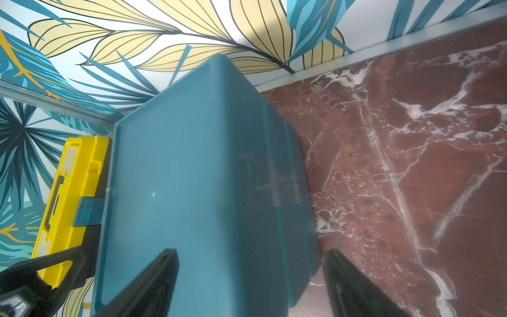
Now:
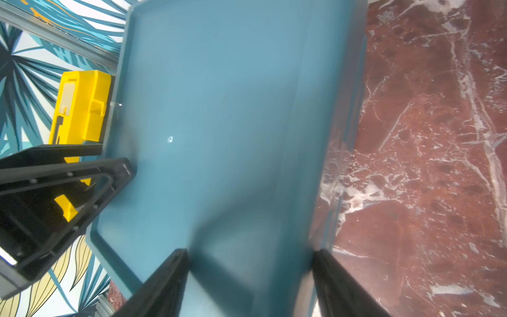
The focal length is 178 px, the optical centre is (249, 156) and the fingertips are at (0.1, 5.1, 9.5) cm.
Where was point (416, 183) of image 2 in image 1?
[352, 215]
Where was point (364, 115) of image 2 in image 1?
[310, 162]
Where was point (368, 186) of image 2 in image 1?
[318, 221]
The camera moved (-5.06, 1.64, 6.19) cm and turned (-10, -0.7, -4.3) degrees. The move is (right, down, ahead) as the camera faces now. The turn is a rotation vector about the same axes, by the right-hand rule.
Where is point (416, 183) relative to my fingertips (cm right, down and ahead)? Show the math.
Match in image 1: (352, 215)
Lens distortion: small
Without the rotation = (352, 215) rotated by (10, 0.7, 4.3) degrees = (347, 190)
Shift in x = 347 - 416 = -69 px
Pixels from centre = 347 - 249 = 98 px
Depth = (focal length × move right - pixels from centre × move ahead) / shift = (178 × (-5.06) - 98 × 6.19) / (-69) = (-900.68 - 606.62) / (-69) = -1507.3 / (-69) = 21.8 cm
Right of the camera ≈ 20.6 cm
Down from the camera ≈ 3.2 cm
From the fingertips = (right, down, depth) - fingertips = (20.6, 3.2, 21.8) - (0.1, 5.1, 9.5) = (20.5, -1.9, 12.3) cm
Would closing now pinch that exact spot? no
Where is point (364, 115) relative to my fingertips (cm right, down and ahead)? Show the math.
Match in image 1: (310, 162)
Lens distortion: small
Without the rotation = (310, 162) rotated by (10, 0.7, 4.3) degrees = (313, 135)
Shift in x = 313 - 364 = -51 px
Pixels from centre = 313 - 249 = 64 px
Depth = (focal length × move right - pixels from centre × move ahead) / shift = (178 × (-5.06) - 64 × 6.19) / (-51) = (-900.68 - 396.16) / (-51) = -1296.84 / (-51) = 25.4 cm
Right of the camera ≈ 16.5 cm
Down from the camera ≈ -5.4 cm
From the fingertips = (right, down, depth) - fingertips = (16.5, -5.4, 25.4) - (0.1, 5.1, 9.5) = (16.4, -10.5, 15.9) cm
Would closing now pinch that exact spot? no
